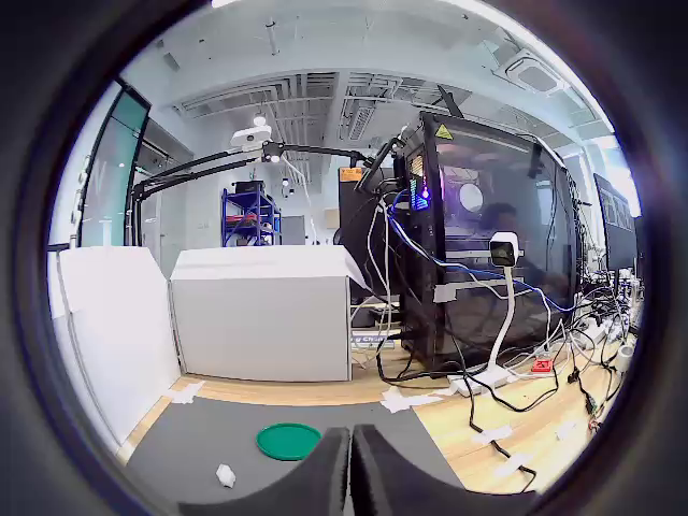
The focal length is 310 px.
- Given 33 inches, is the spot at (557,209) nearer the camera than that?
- Yes
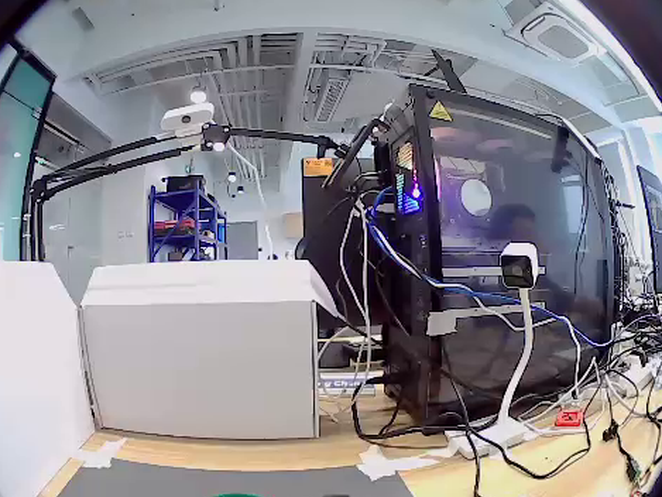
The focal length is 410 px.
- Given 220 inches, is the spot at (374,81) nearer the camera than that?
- Yes
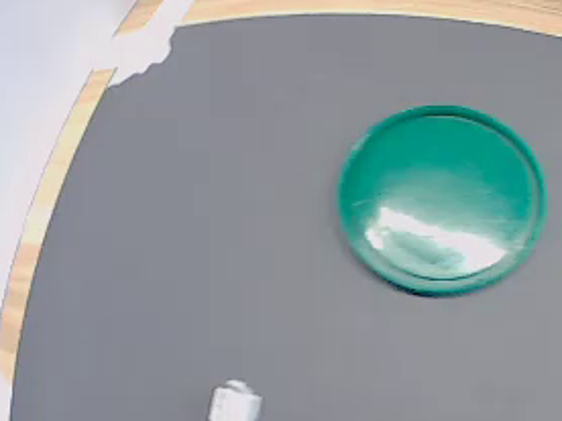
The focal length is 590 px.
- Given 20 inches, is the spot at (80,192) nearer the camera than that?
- Yes
